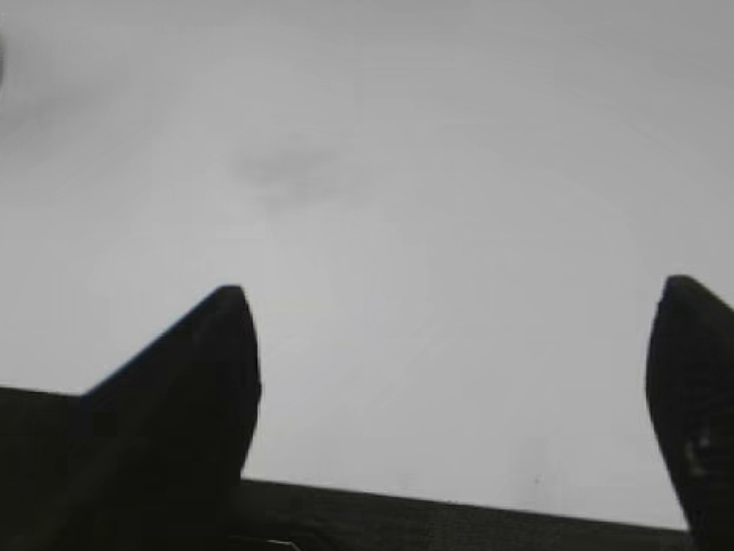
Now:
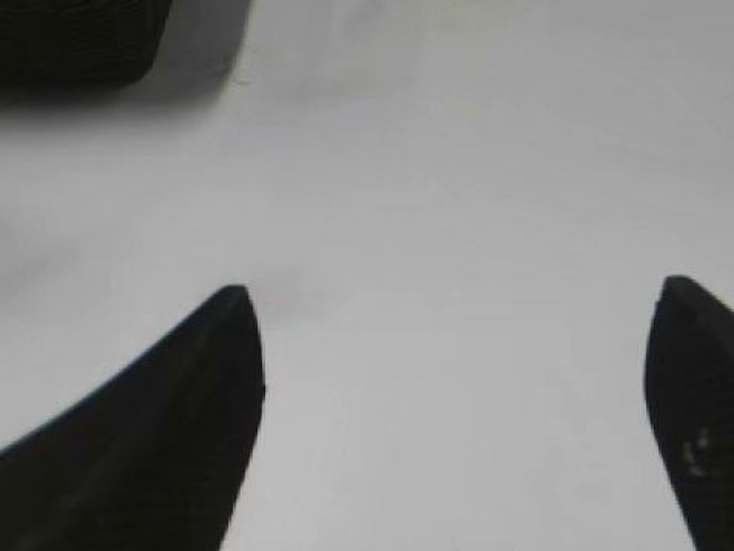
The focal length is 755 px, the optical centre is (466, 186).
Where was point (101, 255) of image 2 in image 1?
[127, 102]
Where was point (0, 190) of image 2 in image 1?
[19, 8]
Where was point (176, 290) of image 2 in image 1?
[206, 155]
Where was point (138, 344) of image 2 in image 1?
[164, 211]
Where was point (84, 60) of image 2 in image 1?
out of view
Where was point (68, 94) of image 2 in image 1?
out of view
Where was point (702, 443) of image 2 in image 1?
on the gripper
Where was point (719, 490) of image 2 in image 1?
on the gripper
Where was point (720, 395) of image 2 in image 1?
on the gripper
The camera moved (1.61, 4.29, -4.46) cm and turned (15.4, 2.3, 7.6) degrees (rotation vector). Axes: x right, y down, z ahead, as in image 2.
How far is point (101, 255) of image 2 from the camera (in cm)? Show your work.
Match in image 1: (127, 102)
Lens distortion: small
Corrected for the turn = (127, 102) rotated by (-15.4, -2.3, -7.6) degrees = (90, 356)
Shift in y = 356 - 255 = 101 px
Pixels from centre = 356 - 186 = 170 px
Depth = (focal length · move down - pixels from centre · move ahead) / shift = (755 · 4.29 - 170 · (-4.46)) / 101 = (3238.95 - (-758.2)) / 101 = 3997.15 / 101 = 39.6 cm
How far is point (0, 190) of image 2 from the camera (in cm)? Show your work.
Match in image 1: (19, 8)
Lens distortion: small
Corrected for the turn = (19, 8) rotated by (-15.4, -2.3, -7.6) degrees = (-22, 275)
Shift in y = 275 - 190 = 85 px
Pixels from centre = 275 - 186 = 89 px
Depth = (focal length · move down - pixels from centre · move ahead) / shift = (755 · 4.29 - 89 · (-4.46)) / 85 = (3238.95 - (-396.94)) / 85 = 3635.89 / 85 = 42.8 cm
